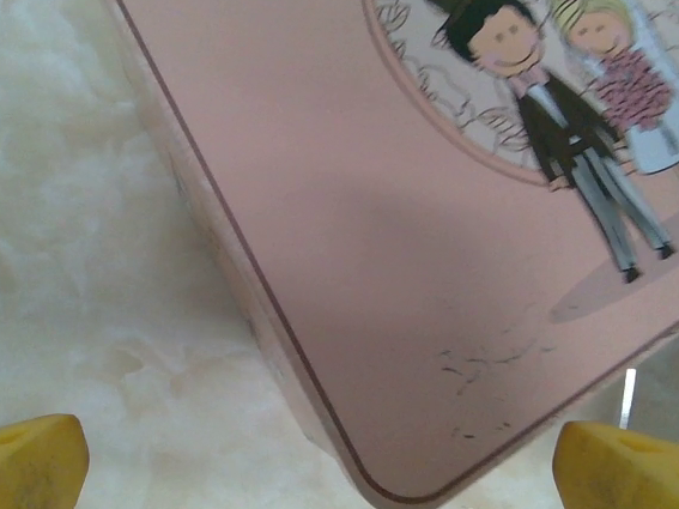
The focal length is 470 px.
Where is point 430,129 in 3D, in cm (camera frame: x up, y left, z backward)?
(3.4, -2.5, -13.0)

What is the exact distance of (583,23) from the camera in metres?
0.153

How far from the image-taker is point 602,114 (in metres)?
0.146

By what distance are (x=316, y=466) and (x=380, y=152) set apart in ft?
0.413

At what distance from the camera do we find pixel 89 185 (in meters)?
0.186

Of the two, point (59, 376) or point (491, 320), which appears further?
point (59, 376)

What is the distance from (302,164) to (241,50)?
0.112 ft

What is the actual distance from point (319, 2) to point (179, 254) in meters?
0.108

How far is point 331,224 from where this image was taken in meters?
0.116

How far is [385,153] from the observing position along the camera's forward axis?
4.91 inches

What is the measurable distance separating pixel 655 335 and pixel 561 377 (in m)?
0.033

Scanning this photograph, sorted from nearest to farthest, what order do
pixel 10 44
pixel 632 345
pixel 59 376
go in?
pixel 632 345
pixel 59 376
pixel 10 44

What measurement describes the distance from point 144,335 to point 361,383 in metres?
0.106

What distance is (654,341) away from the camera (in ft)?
0.433

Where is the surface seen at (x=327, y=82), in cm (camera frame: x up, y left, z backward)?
(4.5, 0.3, -12.6)

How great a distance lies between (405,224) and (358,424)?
5.0 cm

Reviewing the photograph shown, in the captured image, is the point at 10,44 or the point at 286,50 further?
the point at 10,44

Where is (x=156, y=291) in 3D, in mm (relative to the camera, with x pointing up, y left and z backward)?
(-15, 73, -183)

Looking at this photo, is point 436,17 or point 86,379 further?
point 86,379

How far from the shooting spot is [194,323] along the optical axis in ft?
0.603

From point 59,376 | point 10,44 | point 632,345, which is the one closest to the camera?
point 632,345

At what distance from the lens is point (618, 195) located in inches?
5.54

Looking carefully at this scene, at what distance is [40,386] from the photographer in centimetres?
16.5
